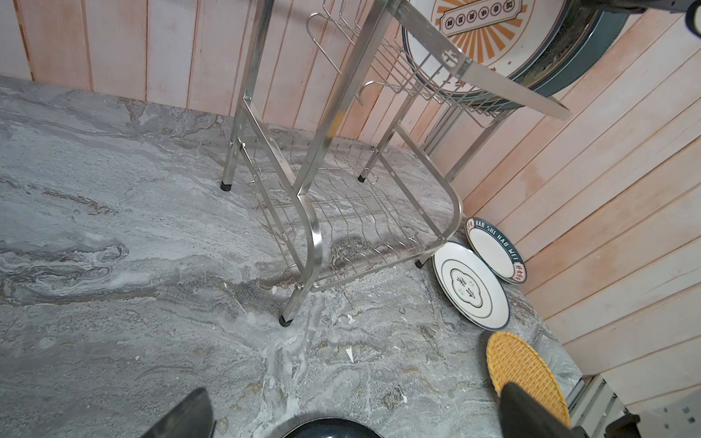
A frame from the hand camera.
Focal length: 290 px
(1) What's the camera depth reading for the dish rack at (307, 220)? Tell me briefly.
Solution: About 292mm.
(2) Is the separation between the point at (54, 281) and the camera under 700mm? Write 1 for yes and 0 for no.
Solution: 1
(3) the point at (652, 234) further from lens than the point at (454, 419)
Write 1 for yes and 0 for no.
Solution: 1
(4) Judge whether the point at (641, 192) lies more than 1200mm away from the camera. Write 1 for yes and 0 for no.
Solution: 0
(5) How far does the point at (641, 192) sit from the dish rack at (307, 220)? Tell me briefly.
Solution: Around 733mm, point to point.
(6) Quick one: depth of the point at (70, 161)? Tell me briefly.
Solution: 375mm, roughly.
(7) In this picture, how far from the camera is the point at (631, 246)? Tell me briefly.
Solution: 615mm from the camera.
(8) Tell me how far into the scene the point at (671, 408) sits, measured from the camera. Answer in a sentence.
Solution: I'd estimate 344mm.
